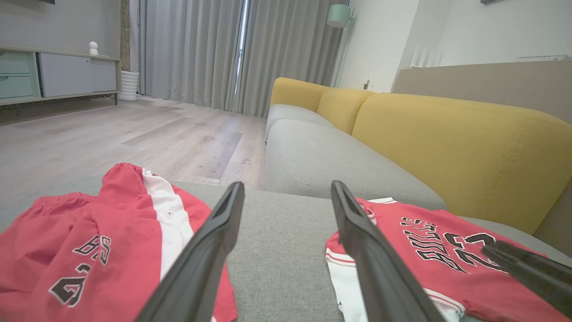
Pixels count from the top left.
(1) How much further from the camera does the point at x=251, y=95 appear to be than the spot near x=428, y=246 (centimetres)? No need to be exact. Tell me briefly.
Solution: Around 315 centimeters, I think.
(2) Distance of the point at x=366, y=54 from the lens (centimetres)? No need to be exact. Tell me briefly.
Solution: 237 centimeters or so.
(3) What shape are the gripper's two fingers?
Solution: Long and narrow
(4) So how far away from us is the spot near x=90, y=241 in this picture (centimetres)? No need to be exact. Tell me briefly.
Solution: About 19 centimeters from the camera.
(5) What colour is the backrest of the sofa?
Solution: The backrest is mustard yellow.
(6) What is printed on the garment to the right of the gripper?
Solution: It has dark lettering and a number with pale outlines.
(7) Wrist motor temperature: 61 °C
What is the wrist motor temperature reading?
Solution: 61 °C
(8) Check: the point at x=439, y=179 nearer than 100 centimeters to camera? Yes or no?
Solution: Yes.
